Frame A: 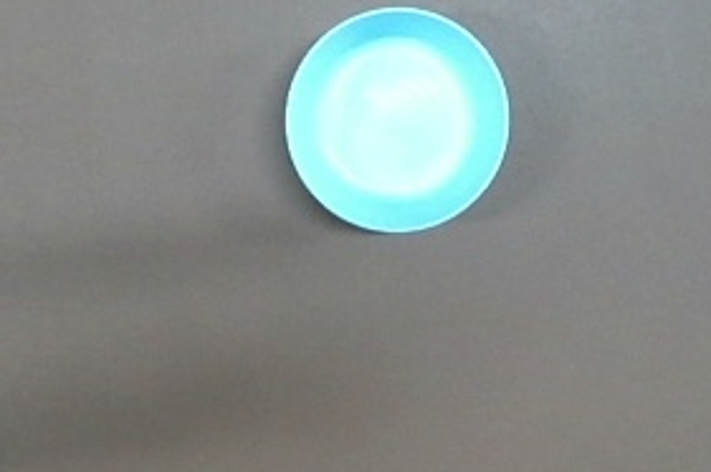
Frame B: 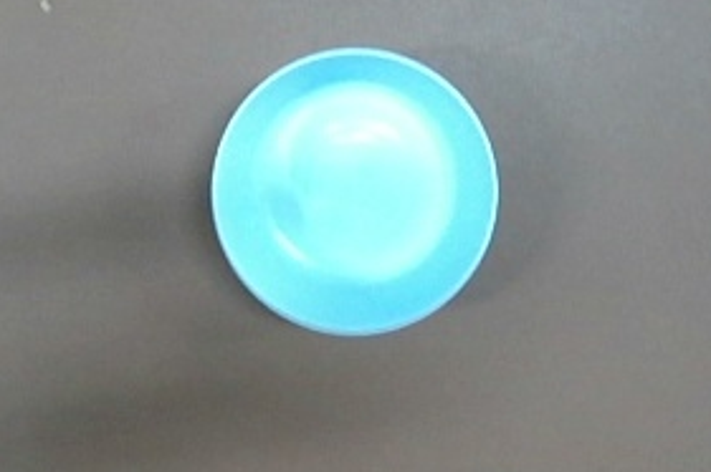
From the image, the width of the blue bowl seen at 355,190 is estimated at 0.125 metres.
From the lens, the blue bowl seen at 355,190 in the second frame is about 0.452 metres away.
